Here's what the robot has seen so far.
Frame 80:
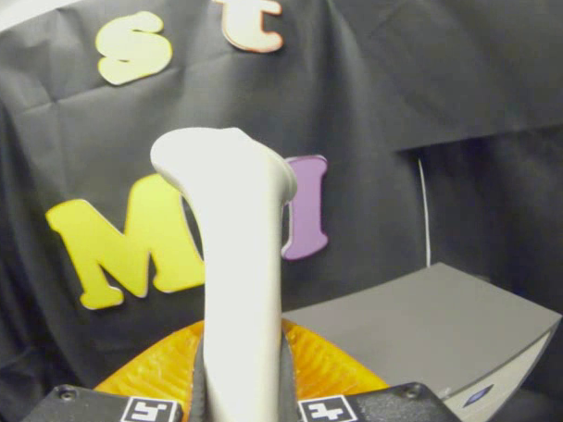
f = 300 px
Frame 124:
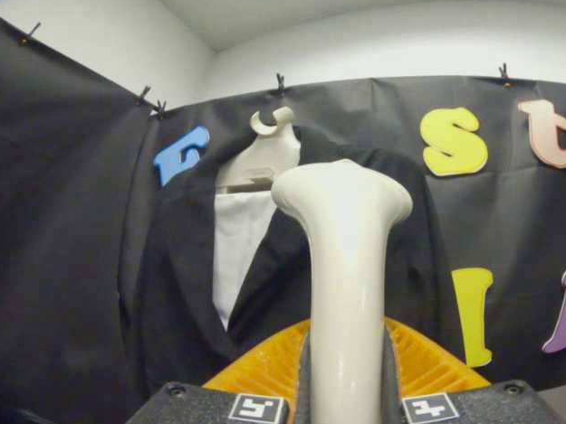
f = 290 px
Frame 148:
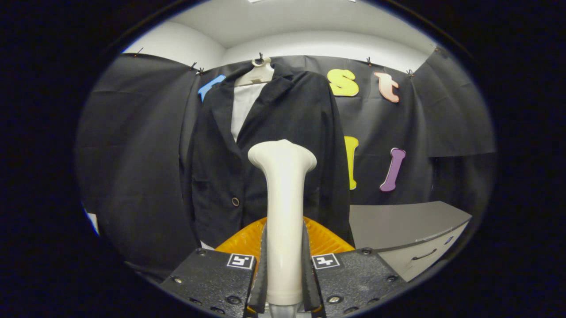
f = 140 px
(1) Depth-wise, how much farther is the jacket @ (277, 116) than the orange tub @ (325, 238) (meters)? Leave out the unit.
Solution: 0.222
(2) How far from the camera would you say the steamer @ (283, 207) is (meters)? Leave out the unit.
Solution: 0.117
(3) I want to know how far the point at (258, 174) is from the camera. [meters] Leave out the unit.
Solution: 0.304
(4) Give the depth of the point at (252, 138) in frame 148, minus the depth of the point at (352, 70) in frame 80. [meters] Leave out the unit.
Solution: -0.457
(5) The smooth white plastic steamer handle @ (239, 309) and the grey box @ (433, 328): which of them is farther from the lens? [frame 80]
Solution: grey box
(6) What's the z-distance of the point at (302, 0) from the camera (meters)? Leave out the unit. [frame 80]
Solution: 0.736
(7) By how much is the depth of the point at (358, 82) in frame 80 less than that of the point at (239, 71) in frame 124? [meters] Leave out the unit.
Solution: 1.146
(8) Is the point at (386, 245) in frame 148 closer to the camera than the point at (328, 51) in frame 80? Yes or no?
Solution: yes
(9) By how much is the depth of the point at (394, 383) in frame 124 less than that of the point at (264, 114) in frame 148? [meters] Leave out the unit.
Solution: 0.237
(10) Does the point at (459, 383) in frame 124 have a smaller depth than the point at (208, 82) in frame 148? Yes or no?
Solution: yes
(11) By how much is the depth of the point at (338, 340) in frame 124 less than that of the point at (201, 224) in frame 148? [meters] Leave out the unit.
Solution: 0.197
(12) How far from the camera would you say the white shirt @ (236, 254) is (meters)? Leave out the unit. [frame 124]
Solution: 0.340
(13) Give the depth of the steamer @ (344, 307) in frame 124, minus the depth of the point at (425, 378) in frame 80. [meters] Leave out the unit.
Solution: -0.149
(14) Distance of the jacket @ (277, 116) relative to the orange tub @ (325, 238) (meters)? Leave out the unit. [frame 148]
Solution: 0.295
